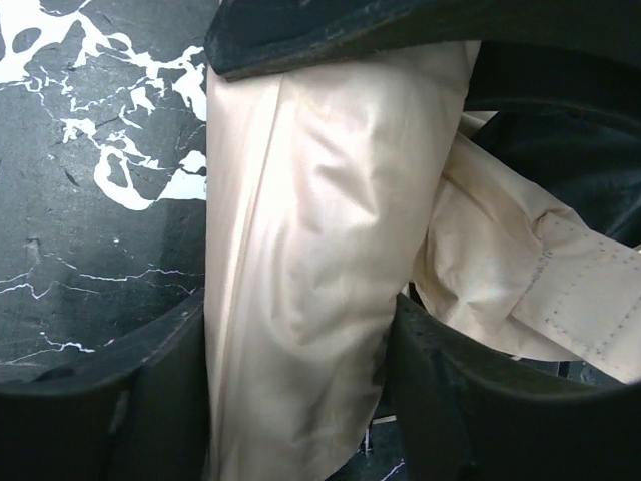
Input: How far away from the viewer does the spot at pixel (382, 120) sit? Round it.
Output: around 4 inches
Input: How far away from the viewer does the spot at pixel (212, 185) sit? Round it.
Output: around 4 inches
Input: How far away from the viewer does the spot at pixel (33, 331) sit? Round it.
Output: around 5 inches
